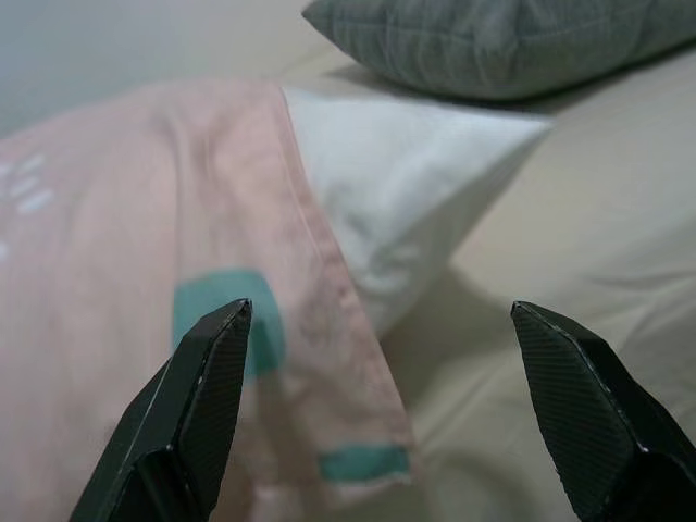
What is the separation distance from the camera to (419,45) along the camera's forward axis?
0.361 metres

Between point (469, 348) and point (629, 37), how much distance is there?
0.275 metres

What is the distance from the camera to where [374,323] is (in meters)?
0.142

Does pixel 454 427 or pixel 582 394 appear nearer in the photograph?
pixel 582 394

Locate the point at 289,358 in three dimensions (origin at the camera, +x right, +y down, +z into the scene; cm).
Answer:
(-1.7, 2.9, 12.4)

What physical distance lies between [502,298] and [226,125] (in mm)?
163

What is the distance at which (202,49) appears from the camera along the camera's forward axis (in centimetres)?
84.7

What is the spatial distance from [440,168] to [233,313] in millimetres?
80

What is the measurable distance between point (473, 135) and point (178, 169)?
0.107 m

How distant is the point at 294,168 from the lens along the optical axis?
0.158 m

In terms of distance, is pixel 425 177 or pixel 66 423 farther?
pixel 425 177

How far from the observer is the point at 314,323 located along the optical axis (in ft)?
0.415

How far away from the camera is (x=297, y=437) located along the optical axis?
125mm

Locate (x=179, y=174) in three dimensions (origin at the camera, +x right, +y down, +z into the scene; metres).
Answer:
(-0.062, -0.030, 0.162)

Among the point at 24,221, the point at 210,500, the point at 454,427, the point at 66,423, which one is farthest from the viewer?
the point at 454,427

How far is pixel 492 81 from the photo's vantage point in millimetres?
297

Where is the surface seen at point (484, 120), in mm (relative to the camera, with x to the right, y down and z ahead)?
(46, -46, 148)

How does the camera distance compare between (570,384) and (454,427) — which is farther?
(454,427)

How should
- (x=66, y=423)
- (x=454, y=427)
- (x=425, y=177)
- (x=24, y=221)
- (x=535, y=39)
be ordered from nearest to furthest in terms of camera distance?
1. (x=66, y=423)
2. (x=425, y=177)
3. (x=24, y=221)
4. (x=454, y=427)
5. (x=535, y=39)

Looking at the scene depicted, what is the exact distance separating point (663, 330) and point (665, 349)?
1.0 cm

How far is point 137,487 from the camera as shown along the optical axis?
0.207ft

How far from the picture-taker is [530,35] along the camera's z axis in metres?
0.288
